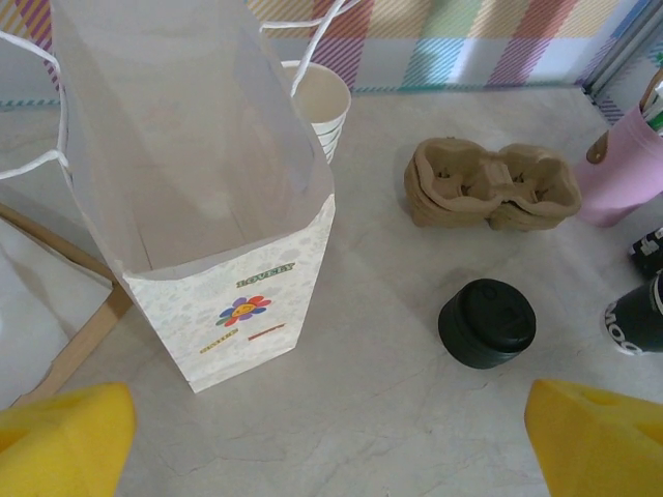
Q1. How far ahead of the fingertips is the round black lid located at (498, 315), measured along the gripper's pointing direction? A rough figure will do. Don't use digits.
A1. Twenty-eight centimetres

Q2. find the forward offset of the paper cup located at (323, 93) from the fingertips along the gripper's pointing direction
A rough figure will do. Don't use digits.
A2. Thirty-five centimetres

Q3. Which side of the fingers is the round black lid located at (498, 315) on, and how far over? A rough figure will do. Don't use digits.
A3. Right eighteen centimetres

Q4. Fingertips to the bag located at (199, 175), what's the distance? A rough figure will do. Don't use digits.
A4. Forty-one centimetres

Q5. Along the gripper frame's vertical axis, how far is the paper cup located at (323, 93) from where the gripper points? A rough figure will do. Don't use digits.
A5. Up four centimetres

